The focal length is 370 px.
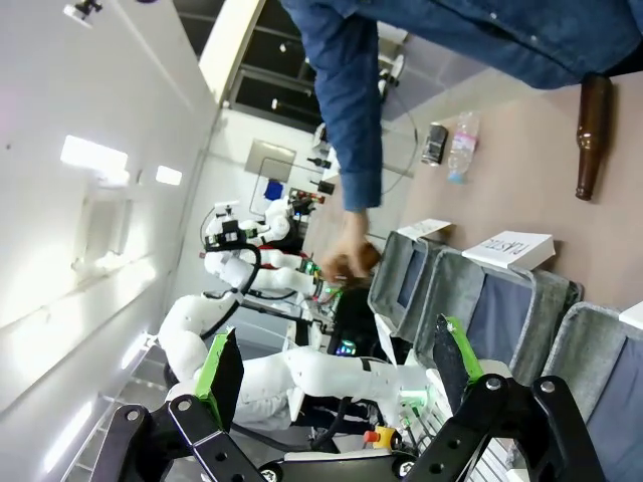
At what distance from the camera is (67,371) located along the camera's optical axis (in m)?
2.550

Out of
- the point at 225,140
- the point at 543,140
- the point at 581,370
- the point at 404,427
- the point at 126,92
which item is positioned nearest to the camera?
the point at 581,370

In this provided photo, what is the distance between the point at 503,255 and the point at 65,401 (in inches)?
135.38

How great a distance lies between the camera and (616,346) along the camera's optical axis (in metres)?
0.290

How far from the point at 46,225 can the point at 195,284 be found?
133.71 inches

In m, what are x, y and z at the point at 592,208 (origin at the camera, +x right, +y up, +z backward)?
(0.359, 0.056, -0.375)

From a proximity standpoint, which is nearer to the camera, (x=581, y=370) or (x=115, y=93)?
(x=581, y=370)

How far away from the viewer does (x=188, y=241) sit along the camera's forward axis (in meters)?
5.340

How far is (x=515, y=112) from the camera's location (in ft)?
1.796

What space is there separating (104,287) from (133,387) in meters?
1.415

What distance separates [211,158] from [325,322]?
162.58 inches

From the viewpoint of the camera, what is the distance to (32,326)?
197.1 cm

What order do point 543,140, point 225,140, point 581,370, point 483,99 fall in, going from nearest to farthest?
point 581,370 → point 543,140 → point 483,99 → point 225,140

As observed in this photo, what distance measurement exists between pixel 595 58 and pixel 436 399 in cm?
79.1

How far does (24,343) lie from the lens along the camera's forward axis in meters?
1.871

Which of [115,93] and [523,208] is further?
[115,93]

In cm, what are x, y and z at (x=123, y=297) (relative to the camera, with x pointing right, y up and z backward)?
(-200.7, -48.2, -346.8)

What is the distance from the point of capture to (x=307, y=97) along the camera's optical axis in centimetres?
506.7

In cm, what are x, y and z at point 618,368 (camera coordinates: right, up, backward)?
(33.5, -12.8, -28.6)

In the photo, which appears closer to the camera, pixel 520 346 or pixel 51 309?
pixel 520 346

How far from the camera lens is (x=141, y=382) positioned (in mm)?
3848

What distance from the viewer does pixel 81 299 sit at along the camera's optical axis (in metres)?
2.649

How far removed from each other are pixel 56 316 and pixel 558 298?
2.992m
